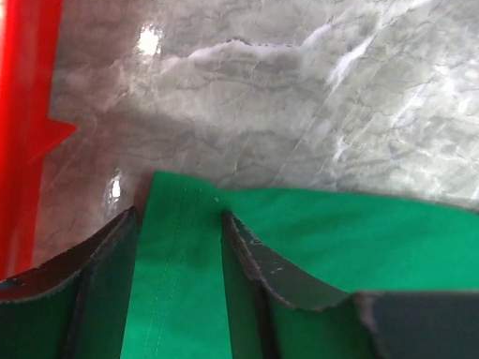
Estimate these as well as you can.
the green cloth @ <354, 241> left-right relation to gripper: Right.
